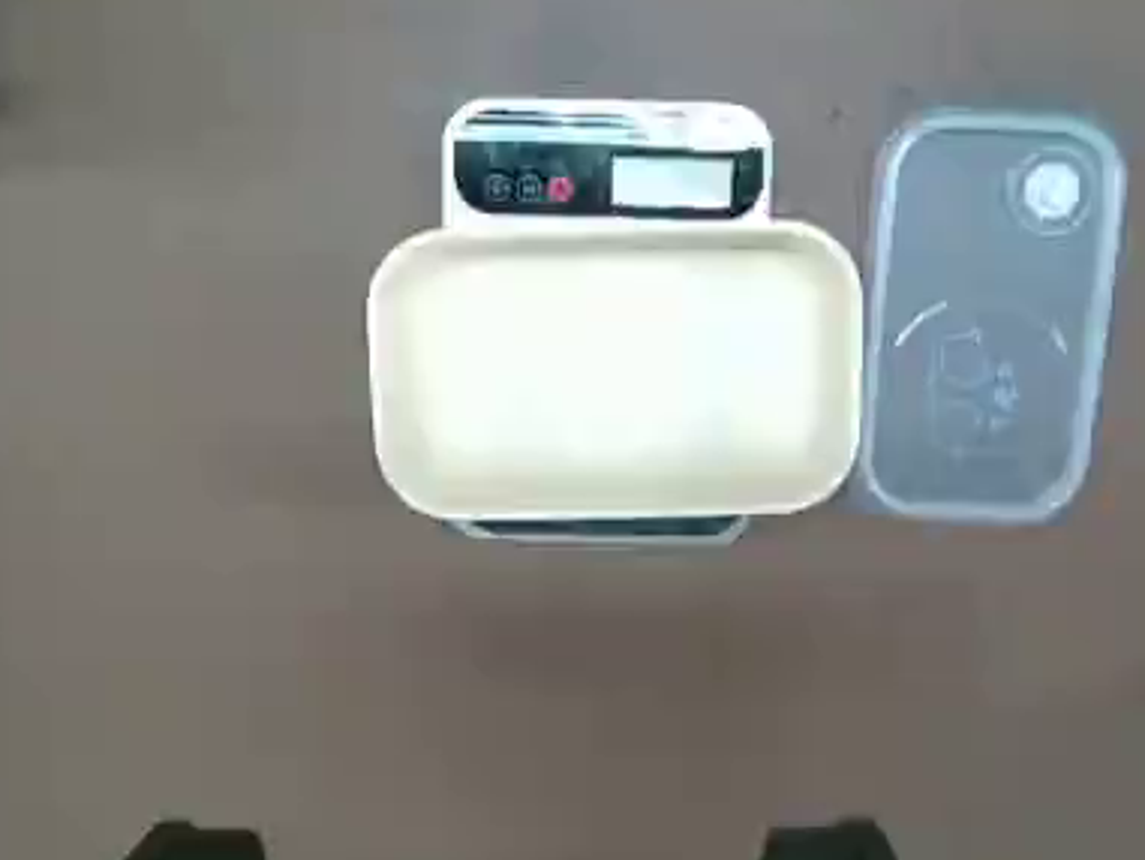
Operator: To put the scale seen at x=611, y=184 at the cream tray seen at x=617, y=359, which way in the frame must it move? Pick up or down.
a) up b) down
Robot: b)
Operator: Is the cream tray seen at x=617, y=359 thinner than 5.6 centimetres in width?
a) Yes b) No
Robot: b)
